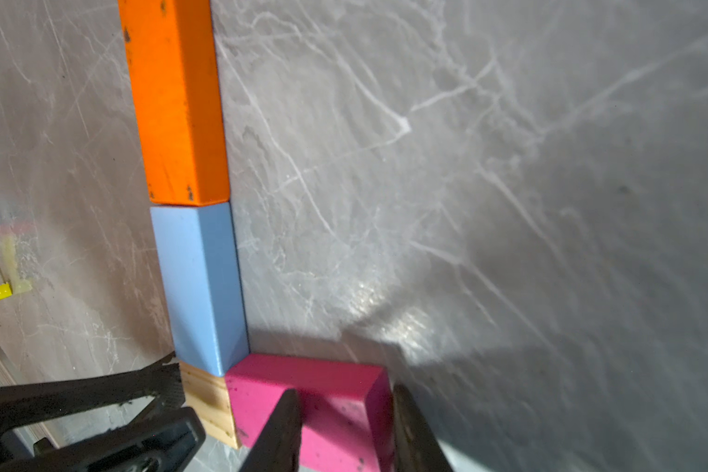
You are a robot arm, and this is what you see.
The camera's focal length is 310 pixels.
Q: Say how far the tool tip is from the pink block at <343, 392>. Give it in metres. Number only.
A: 0.008
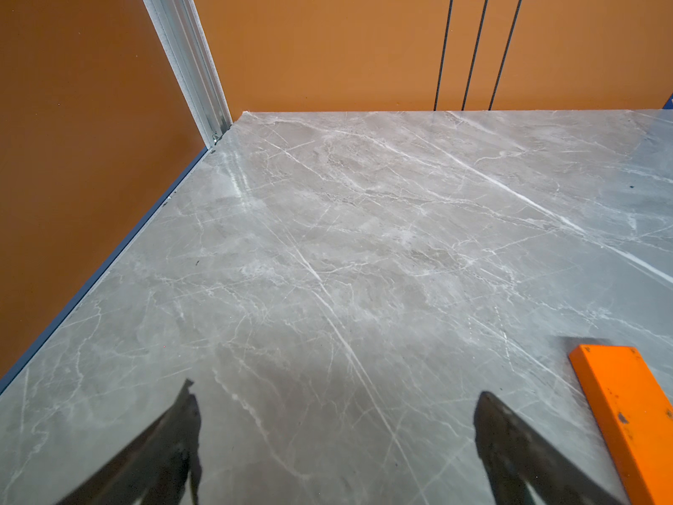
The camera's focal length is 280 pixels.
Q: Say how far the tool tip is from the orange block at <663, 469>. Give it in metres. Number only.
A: 0.144
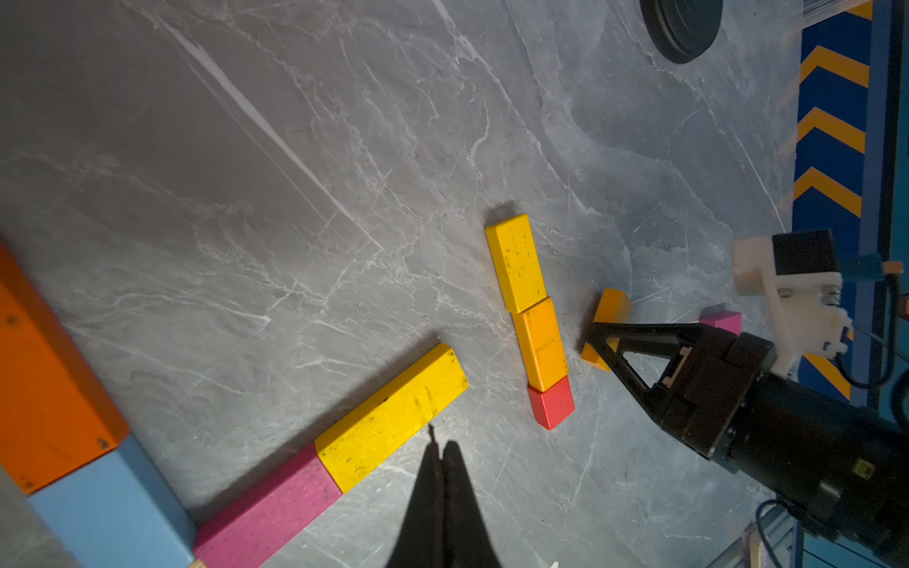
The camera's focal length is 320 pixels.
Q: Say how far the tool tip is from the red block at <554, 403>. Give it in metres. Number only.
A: 0.173
